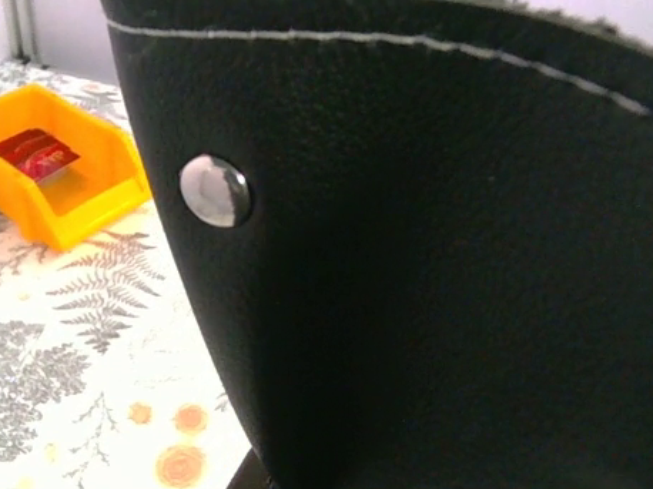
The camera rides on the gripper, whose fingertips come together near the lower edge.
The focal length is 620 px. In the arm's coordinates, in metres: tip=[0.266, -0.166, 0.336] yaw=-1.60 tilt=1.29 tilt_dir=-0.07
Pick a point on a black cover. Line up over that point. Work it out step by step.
Black cover: at (549, 298)
Spot straight below the gripper: (318, 480)
Gap right in the picture ~ 0.010 m
Gap up in the picture ~ -0.014 m, after correcting for the viewing angle (in raw pixels, the point is above the landing spot)
Picture right, in the arm's axes = (cos(yaw), sin(yaw)) = (cos(-1.60), sin(-1.60)) = (-0.029, -1.000)
Picture up, in the arm's axes = (-sin(yaw), cos(yaw)) = (1.000, -0.029)
Move = gap right * picture right + gap up * picture up = 0.010 * (-0.029, -1.000) + (-0.014) * (1.000, -0.029) = (-0.014, -0.010) m
Goal = tip + move = (0.266, -0.166) + (-0.014, -0.010) = (0.252, -0.176) m
Length of the move = sqrt((-0.014)**2 + (-0.010)**2) = 0.017 m
Lined up before moving (within 0.02 m)? 0.017 < 0.02, so yes
